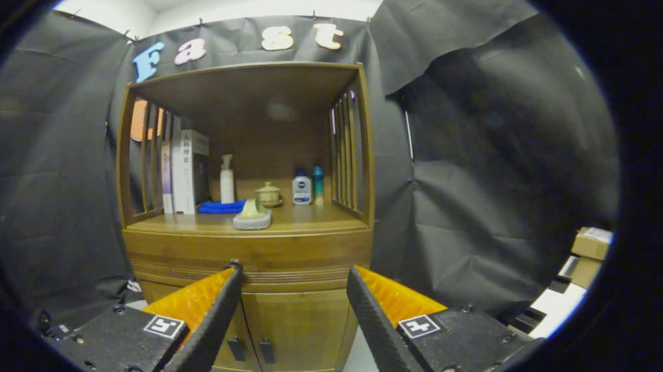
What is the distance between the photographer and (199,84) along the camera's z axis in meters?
0.399

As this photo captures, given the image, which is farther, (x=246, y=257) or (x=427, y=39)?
(x=427, y=39)

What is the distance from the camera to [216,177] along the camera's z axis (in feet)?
2.236

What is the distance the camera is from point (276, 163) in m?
0.727

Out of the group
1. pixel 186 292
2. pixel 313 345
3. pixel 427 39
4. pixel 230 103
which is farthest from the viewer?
pixel 427 39

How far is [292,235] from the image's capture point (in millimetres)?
390

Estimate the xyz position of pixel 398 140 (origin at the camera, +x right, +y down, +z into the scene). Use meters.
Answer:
(0.352, -0.268, 1.086)

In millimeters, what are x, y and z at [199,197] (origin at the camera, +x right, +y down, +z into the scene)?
(-386, 41, 564)

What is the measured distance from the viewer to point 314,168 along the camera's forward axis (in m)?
0.732

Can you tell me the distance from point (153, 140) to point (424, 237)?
1093 mm

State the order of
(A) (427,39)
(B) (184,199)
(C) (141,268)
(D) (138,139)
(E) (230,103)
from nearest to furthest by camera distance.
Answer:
(C) (141,268)
(B) (184,199)
(E) (230,103)
(A) (427,39)
(D) (138,139)

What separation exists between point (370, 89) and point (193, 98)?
37.29 inches

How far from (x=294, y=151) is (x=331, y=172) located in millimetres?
151

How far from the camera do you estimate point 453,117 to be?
0.803 metres

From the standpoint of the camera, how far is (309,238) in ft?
1.299

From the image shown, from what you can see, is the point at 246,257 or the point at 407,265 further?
the point at 407,265

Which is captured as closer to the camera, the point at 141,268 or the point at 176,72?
the point at 141,268

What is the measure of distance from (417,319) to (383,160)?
1046 millimetres

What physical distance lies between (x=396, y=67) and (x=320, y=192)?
0.882 m

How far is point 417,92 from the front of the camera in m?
0.978

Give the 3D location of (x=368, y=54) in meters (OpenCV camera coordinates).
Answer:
(0.276, -0.964, 1.160)

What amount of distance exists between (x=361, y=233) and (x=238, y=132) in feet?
1.847

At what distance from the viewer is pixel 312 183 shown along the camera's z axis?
752 millimetres
